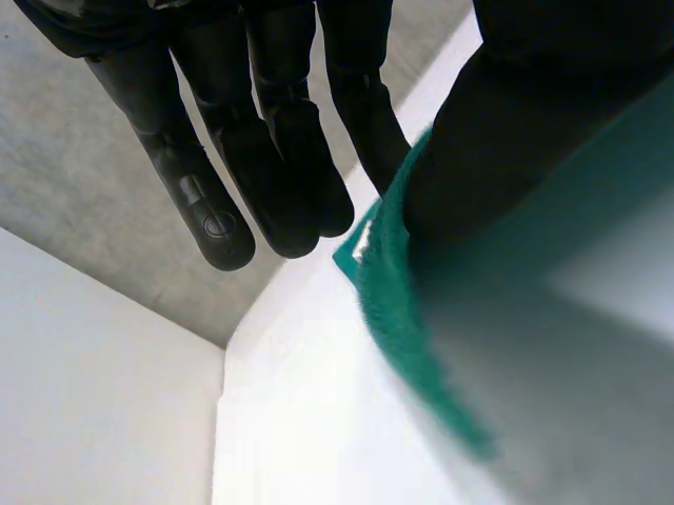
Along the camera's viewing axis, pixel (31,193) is 59 centimeters out.
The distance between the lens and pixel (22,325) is 45 centimeters.
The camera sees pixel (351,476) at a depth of 27 centimeters.
